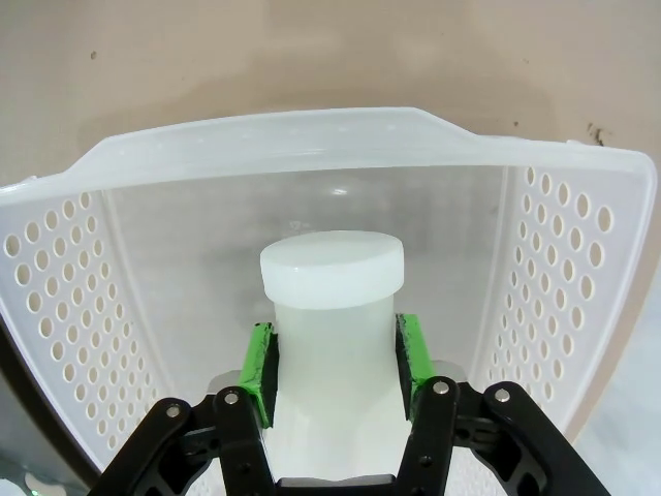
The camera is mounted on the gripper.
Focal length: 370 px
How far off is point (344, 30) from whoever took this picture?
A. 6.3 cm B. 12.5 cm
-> B
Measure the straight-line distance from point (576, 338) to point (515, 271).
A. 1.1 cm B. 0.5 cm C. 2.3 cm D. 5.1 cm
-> D
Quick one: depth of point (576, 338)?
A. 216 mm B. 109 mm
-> B
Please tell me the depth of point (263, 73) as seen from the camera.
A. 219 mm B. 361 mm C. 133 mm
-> C
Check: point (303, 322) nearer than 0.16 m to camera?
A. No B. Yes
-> B
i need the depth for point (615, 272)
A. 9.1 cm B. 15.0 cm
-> A
